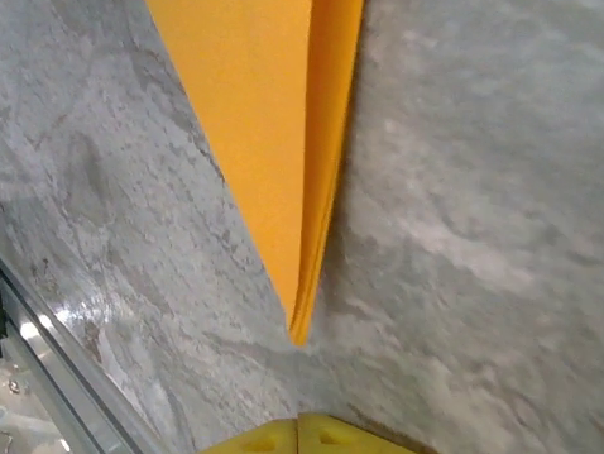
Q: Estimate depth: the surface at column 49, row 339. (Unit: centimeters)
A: 22.6 cm
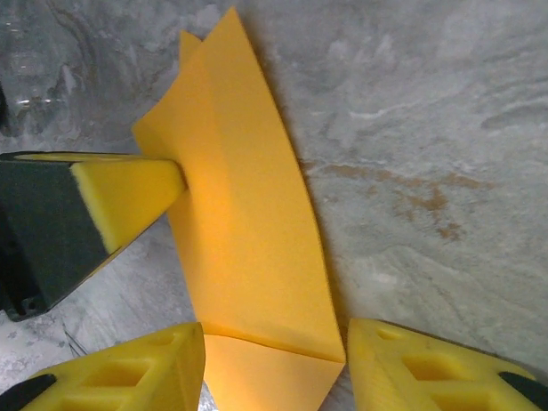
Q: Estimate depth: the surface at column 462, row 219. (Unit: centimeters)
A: 6.9 cm
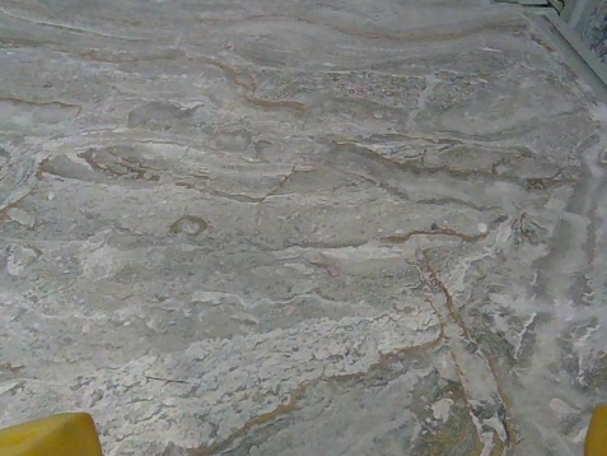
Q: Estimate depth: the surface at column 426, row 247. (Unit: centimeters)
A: 20.4 cm
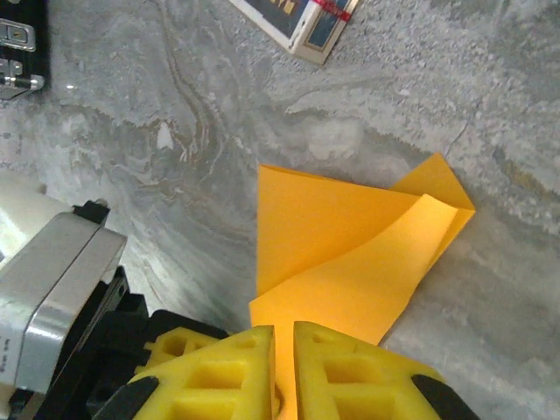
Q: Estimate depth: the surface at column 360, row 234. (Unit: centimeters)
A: 12.1 cm
